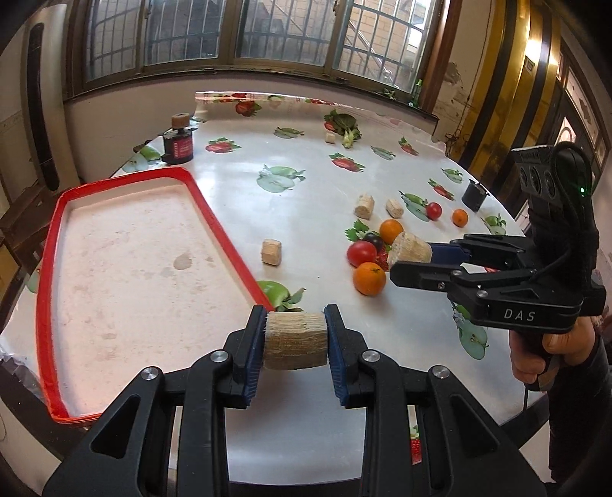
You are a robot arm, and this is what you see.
Relative to the camera, the spot at pixel (278,88) sits at a depth of 1157 mm.
The z-distance from the camera to the spot at pixel (277,114) is 612 mm.
Judging by eye, the spot at pixel (410,85) is 1185 mm from the camera.
Of the spot at pixel (347,117) and the spot at pixel (301,56), the more remote from the camera is the spot at pixel (301,56).
As the crow flies, the spot at pixel (347,117) to the spot at pixel (277,114) is 212 mm.
The photo places the spot at pixel (116,256) at a depth of 206 mm.
The spot at pixel (342,262) appears at a camera distance of 272 mm.
The estimated distance from the spot at pixel (301,56) to the spot at pixel (278,88) is 342 mm.
